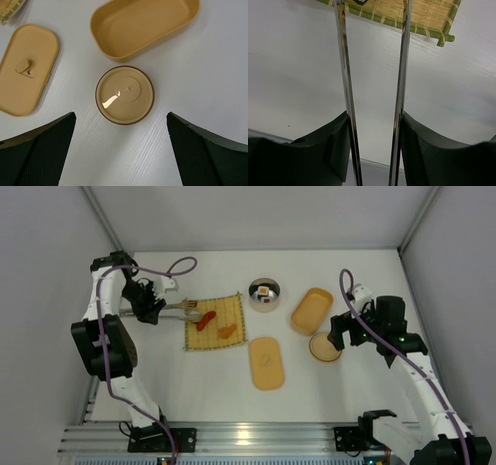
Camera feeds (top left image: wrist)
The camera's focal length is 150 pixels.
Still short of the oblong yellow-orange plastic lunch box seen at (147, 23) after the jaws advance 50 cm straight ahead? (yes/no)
no
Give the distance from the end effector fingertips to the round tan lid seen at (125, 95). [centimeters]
14 cm
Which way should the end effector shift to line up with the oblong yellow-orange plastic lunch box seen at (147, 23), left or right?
right
